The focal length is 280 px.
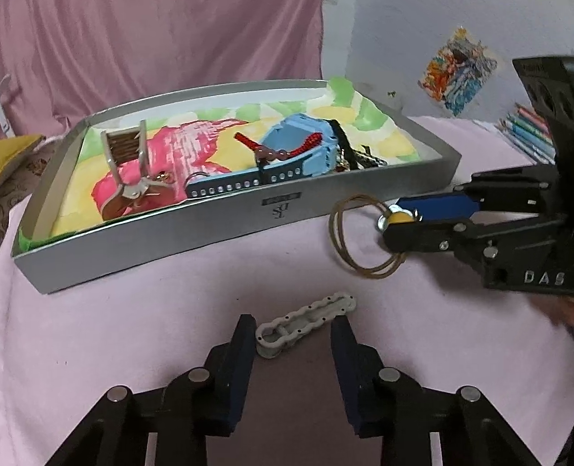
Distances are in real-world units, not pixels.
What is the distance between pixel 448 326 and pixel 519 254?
62 mm

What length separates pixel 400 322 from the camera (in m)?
0.132

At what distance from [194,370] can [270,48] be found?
1381 mm

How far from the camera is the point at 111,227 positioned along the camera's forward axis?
0.118 metres

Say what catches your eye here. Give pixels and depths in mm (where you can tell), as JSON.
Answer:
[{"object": "tray", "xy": [253, 228], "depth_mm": 165}, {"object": "white chain bracelet", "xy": [305, 323]}, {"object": "blue watch", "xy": [319, 161], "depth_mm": 189}]

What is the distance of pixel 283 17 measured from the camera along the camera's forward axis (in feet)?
3.305

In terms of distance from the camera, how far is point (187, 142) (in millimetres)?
251

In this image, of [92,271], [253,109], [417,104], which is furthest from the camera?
[417,104]

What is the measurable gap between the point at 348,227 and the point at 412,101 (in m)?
1.210

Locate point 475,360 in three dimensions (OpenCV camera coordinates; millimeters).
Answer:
(105, 69, 115)

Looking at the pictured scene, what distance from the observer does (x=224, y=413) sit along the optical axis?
0.062 meters

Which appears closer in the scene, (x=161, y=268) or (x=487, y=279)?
(x=487, y=279)

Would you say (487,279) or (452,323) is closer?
(487,279)

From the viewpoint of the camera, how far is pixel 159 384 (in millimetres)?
101

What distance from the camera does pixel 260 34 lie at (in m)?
1.032

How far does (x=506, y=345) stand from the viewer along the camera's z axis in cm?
12.0

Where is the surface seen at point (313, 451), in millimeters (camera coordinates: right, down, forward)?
(10, 88, 85)

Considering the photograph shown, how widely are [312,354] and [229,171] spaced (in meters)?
0.155
